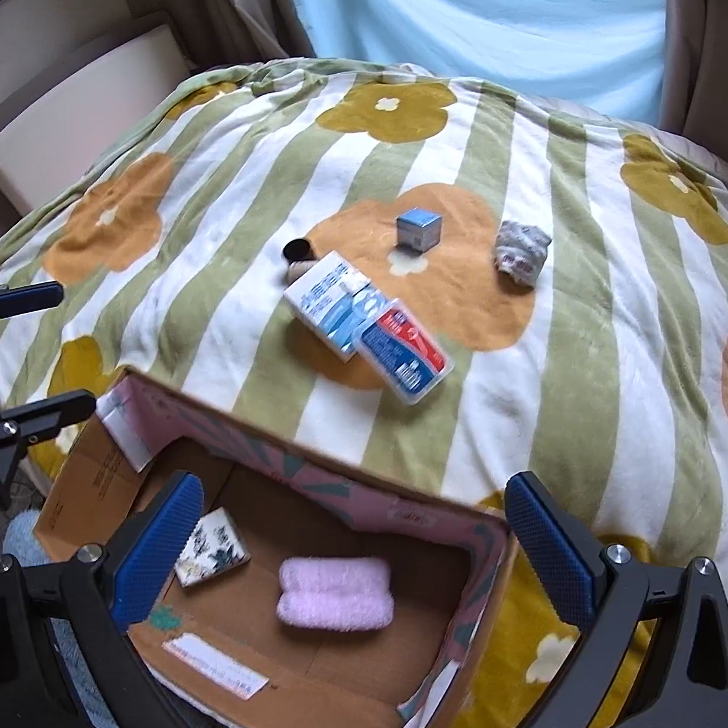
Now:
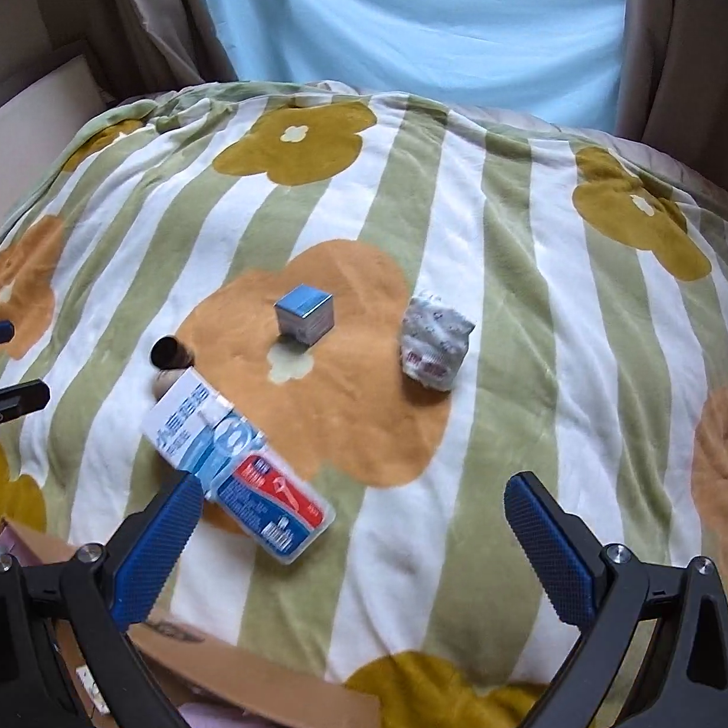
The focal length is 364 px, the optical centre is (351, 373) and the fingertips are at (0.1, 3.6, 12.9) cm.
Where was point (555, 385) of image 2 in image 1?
[611, 294]
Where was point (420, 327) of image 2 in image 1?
[512, 238]
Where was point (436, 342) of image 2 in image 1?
[526, 247]
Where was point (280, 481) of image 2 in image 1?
[414, 331]
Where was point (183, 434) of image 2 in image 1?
[326, 299]
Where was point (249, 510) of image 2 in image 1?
[387, 352]
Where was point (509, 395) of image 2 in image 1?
[577, 296]
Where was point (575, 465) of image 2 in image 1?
[630, 351]
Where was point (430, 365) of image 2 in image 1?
[521, 262]
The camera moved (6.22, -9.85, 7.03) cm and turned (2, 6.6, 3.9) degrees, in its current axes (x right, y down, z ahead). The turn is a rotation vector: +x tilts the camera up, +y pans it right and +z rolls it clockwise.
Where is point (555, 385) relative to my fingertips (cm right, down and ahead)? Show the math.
Same point in image 1: (611, 294)
Lens distortion: too large to triangulate
Depth by eye: about 26.4 cm
Right of the camera: about 16.7 cm
Down from the camera: about 0.9 cm
From the fingertips = (right, down, depth) - fingertips = (16.7, 0.9, 26.4) - (0.1, 3.6, 12.9) = (16.6, -2.7, 13.5) cm
Between the fingers? no
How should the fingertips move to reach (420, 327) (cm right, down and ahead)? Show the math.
Same point in image 1: (512, 238)
Lens distortion: too large to triangulate
Depth by eye: about 27.1 cm
Right of the camera: about 5.3 cm
Down from the camera: about -3.5 cm
From the fingertips = (right, down, depth) - fingertips = (5.3, -3.5, 27.1) - (0.1, 3.6, 12.9) = (5.2, -7.1, 14.2) cm
Between the fingers? no
